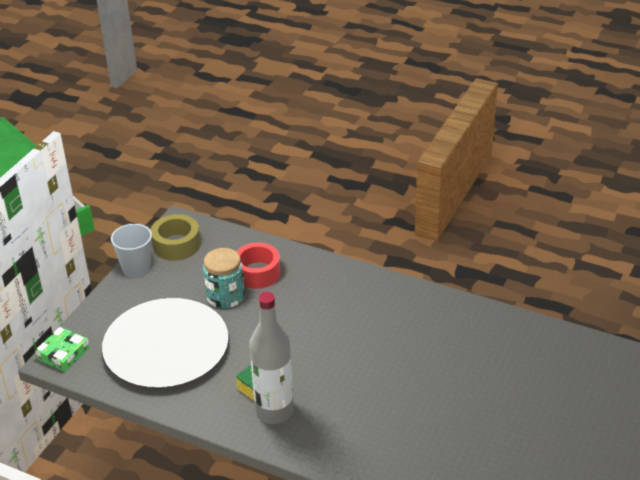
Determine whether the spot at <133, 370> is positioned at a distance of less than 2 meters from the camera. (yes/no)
No.
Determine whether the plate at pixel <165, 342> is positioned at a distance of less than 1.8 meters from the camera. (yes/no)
No.
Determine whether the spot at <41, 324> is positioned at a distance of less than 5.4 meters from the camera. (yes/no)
Yes.
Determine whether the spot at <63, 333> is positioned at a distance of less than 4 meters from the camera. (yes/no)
Yes.
